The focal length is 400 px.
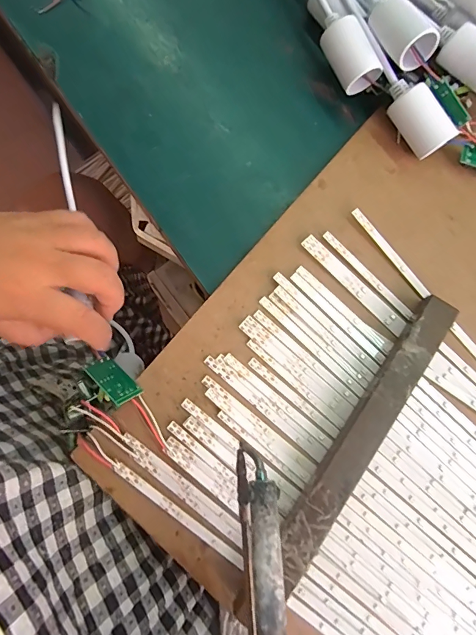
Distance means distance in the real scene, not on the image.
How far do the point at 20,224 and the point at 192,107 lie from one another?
0.148 metres

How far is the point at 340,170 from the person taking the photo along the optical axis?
0.925ft

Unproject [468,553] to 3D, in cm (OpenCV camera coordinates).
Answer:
(13.6, 13.9, 25.0)

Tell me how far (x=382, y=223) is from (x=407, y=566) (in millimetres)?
214

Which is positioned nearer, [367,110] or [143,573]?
[143,573]

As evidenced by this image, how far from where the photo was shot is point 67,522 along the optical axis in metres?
0.232

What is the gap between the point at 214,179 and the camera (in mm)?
278

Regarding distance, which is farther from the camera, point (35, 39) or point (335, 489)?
point (35, 39)

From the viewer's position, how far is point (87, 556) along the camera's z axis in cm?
23.7

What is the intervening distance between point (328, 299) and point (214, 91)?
17.7 cm

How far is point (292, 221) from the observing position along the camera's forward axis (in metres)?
0.274

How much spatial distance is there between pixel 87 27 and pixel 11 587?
36.4cm

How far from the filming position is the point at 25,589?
0.582 ft

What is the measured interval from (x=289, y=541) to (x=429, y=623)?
9.6cm

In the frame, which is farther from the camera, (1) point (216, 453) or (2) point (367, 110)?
(2) point (367, 110)

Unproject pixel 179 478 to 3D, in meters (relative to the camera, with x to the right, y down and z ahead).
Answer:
(-0.036, 0.098, 0.248)

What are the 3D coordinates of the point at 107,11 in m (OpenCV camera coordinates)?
(-0.104, -0.243, 0.298)

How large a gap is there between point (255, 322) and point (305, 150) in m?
0.132

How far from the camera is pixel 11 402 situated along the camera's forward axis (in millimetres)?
292

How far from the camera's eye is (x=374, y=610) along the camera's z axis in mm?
242

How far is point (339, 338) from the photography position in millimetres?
265
